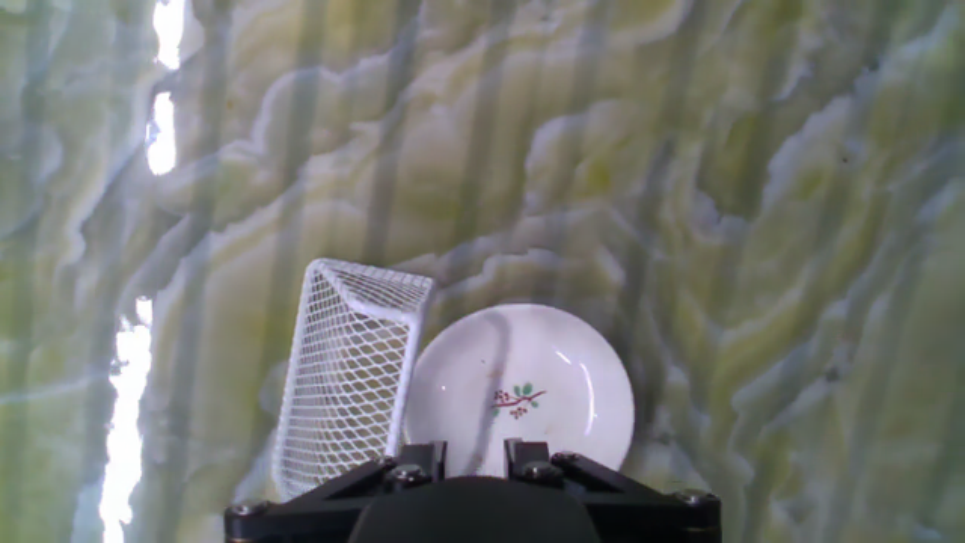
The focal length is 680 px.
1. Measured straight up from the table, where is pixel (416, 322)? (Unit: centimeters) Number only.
6.0
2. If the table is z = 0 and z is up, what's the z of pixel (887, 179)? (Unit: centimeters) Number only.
0.0
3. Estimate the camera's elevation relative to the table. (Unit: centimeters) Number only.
30.6
